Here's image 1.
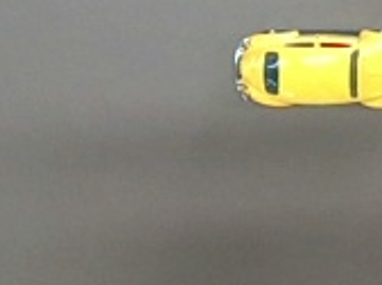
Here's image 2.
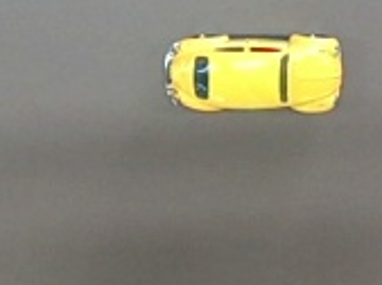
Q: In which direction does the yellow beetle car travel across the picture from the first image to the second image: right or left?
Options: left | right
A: left
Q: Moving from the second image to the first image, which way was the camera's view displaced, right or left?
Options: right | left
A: left
